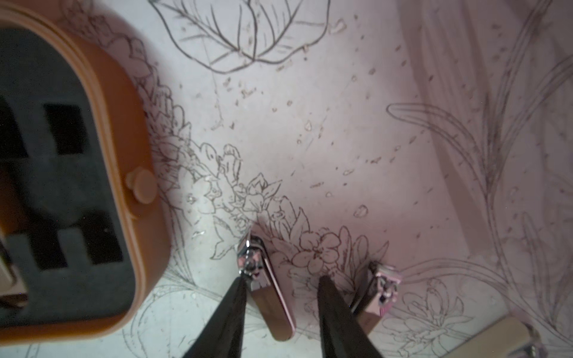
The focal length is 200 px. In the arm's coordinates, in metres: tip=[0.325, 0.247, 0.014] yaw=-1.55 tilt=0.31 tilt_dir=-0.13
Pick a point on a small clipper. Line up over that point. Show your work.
Small clipper: pixel (255, 269)
Where the gripper would land: (283, 289)
Gap right in the picture ~ -0.013 m
Gap up in the picture ~ 0.014 m
Picture right, in the arm's axes = (cos(yaw), sin(yaw)) = (cos(-1.55), sin(-1.55)) = (0.021, -1.000)
Picture up, in the arm's axes = (-sin(yaw), cos(yaw)) = (1.000, 0.021)
Move = gap right * picture right + gap up * picture up = -0.013 * (0.021, -1.000) + 0.014 * (1.000, 0.021) = (0.014, 0.013) m
New position = tip + move = (0.325, 0.247) + (0.014, 0.013) = (0.339, 0.260) m
Distance to move = sqrt(0.014**2 + 0.013**2) = 0.019 m
Lined up before moving (within 0.02 m)? 0.019 < 0.02, so yes
